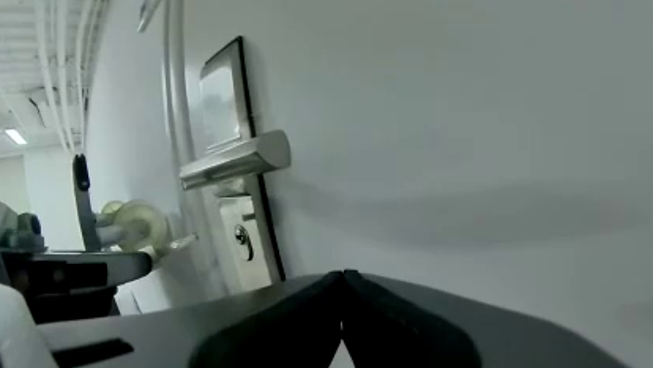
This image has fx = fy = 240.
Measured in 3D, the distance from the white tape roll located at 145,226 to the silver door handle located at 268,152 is 51.2 centimetres.
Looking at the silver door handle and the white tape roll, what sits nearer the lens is the silver door handle.
